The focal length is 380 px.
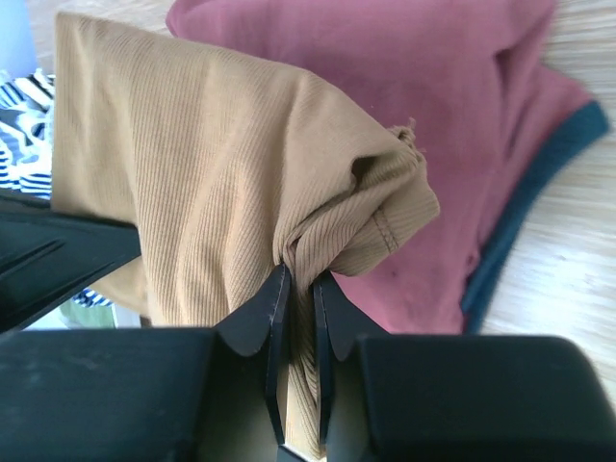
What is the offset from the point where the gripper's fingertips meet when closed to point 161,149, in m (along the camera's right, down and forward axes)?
(-0.057, -0.051, 0.002)

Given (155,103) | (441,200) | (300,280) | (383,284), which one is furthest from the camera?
(383,284)

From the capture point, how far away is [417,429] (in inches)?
1.17

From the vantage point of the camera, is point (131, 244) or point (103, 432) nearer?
point (103, 432)

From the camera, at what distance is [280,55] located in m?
0.223

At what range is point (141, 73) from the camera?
15.0 centimetres

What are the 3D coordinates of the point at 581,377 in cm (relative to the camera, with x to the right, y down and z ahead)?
(2.4, 1.3, 3.2)

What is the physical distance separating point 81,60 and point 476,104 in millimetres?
181

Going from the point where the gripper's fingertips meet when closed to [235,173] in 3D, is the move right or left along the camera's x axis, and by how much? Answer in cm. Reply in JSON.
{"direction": "left", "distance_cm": 2.4}

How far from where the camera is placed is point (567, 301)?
20.2 centimetres

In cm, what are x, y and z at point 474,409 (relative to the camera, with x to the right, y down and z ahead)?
(1.3, 1.5, 3.1)

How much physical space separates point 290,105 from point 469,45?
3.90 inches

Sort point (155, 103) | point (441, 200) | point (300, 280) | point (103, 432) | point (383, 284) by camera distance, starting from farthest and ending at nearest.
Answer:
point (383, 284)
point (441, 200)
point (155, 103)
point (300, 280)
point (103, 432)

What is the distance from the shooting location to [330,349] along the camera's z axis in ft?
0.236

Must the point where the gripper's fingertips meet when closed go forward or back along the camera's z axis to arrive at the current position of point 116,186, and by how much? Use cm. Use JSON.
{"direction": "forward", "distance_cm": 2.0}

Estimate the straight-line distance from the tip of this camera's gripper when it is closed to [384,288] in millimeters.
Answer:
104

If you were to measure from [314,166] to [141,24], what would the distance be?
0.346 metres

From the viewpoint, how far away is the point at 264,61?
143 mm

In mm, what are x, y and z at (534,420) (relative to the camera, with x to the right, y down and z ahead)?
(18, 15, 30)

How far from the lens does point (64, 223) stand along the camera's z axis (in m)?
0.167

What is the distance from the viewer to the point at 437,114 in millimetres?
192

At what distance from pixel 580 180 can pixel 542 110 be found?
1.66 inches

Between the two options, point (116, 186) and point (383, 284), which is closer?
point (116, 186)

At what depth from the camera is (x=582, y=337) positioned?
20.1cm

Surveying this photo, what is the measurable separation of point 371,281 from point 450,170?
8.5cm

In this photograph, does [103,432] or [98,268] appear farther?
[98,268]

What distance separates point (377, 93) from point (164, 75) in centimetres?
11.1
